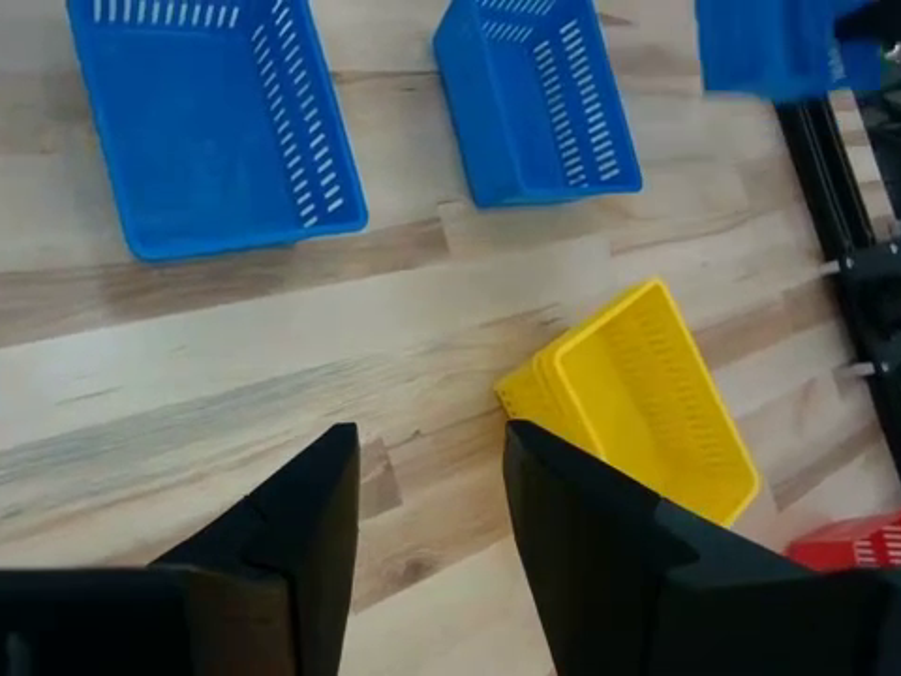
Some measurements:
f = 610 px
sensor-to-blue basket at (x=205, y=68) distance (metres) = 0.327
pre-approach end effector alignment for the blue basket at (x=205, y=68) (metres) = left: 0.103 / up: 0.084
